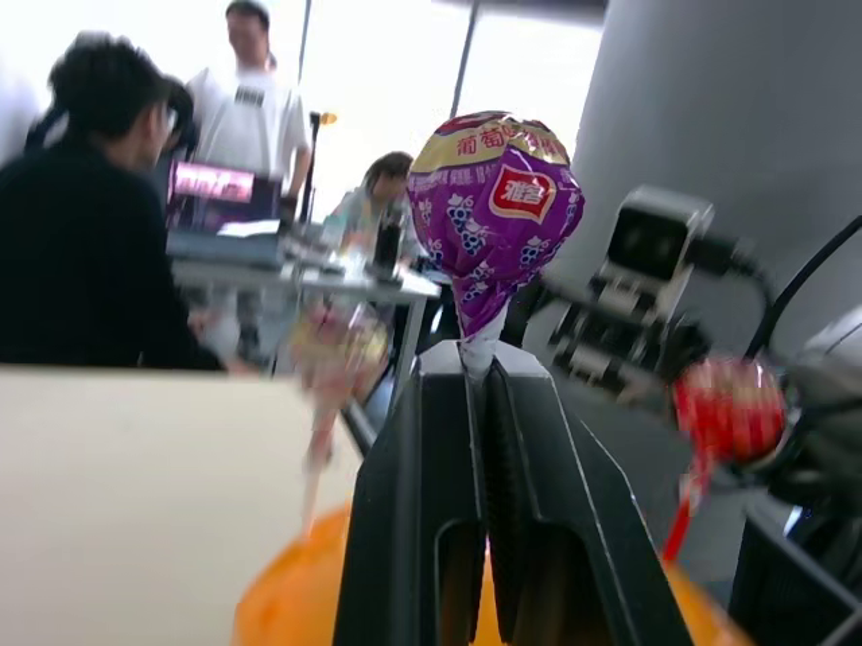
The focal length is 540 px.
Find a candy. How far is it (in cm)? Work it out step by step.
Position in the image: (496, 201)
Edge pixels: (430, 260), (584, 202)
Span in the image = √((584 − 430)² + (260 − 202)²) = 165 px
Physical span ≈ 2.8 cm
Distance = focal length × physical span ÷ span in the image = 540 × 2.8 ÷ 165 = 9.2 cm
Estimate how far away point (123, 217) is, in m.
0.921
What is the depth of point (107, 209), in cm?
90.8
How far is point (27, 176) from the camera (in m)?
0.875
